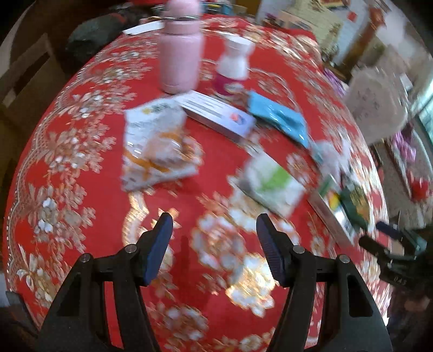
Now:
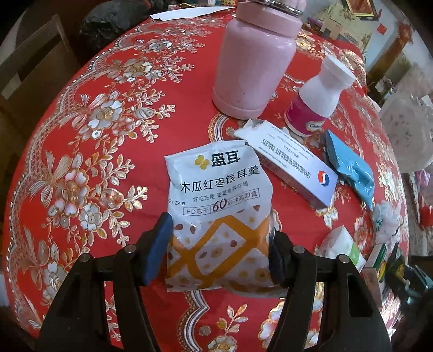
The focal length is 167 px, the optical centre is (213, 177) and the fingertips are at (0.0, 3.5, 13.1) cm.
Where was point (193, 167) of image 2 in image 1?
[140, 114]
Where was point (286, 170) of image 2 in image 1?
[202, 115]
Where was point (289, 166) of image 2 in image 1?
[206, 112]
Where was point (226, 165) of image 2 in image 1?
[159, 110]
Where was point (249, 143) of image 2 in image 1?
[176, 102]
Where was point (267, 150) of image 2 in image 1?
[189, 105]
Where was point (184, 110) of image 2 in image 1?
[142, 94]
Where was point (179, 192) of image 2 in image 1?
[131, 128]
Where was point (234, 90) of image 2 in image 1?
[167, 75]
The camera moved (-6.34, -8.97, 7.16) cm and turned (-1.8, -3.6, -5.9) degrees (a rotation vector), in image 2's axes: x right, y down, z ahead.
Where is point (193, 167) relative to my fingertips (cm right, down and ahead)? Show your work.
Match in image 1: (140, 114)
Lens distortion: too large to triangulate
Depth by eye ≈ 14.2 cm
Right of the camera = (x - centre x) * depth / focal length = (193 - 213) * 14.2 / 167 = -1.7 cm
Down from the camera = (y - centre y) * depth / focal length = (167 - 177) * 14.2 / 167 = -0.9 cm
From the fingertips = (right, down, depth) - fingertips = (-1.7, -0.9, 14.2) - (0.0, 3.5, 13.1) = (-1.7, -4.4, 1.1) cm
Between the fingers? no
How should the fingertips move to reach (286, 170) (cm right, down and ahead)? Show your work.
Match in image 1: (202, 115)
Lens distortion: too large to triangulate
Depth by eye ≈ 15.5 cm
Right of the camera ≈ 7.2 cm
Down from the camera ≈ -0.6 cm
From the fingertips = (right, down, depth) - fingertips = (7.2, -0.6, 15.5) - (0.0, 3.5, 13.1) = (7.2, -4.1, 2.4) cm
Between the fingers? no
